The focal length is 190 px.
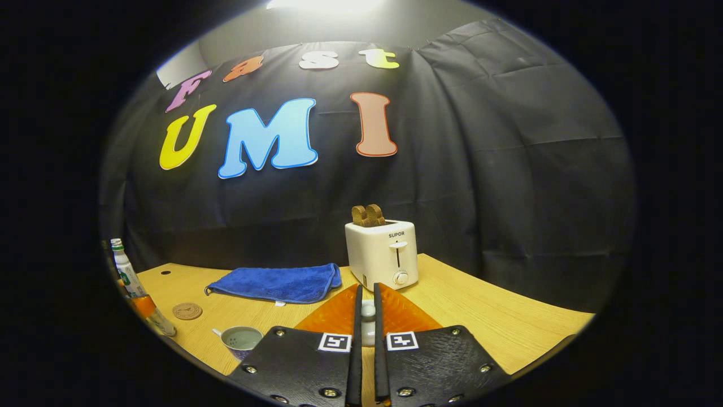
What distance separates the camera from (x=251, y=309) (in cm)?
28.0

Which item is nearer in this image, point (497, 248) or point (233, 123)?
point (497, 248)

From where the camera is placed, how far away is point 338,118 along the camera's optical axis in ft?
2.057

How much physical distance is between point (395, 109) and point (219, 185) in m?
0.818

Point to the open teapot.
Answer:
(240, 339)

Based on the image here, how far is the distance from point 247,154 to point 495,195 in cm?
85.0

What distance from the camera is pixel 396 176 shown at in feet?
2.266

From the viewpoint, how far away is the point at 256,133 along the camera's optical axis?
1.769 feet

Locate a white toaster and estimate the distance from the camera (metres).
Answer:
(382, 254), 0.353 metres

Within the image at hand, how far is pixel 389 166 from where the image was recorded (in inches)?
26.92

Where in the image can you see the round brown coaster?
(187,311)

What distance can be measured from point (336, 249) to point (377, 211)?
254mm

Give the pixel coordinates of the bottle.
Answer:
(135, 289)

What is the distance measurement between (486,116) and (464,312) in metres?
0.657

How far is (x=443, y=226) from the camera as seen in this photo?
25.03 inches

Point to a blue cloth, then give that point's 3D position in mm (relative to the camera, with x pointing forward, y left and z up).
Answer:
[277, 282], at (398, 226, -220)

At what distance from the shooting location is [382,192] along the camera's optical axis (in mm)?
672

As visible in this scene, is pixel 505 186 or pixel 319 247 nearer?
pixel 505 186

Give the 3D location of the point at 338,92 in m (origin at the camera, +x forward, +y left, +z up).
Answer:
(0.634, 0.108, 0.574)

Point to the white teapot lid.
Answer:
(367, 322)

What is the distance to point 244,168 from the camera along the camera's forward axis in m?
0.529

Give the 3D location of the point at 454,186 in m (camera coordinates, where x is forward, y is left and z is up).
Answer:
(0.596, -0.333, 0.088)
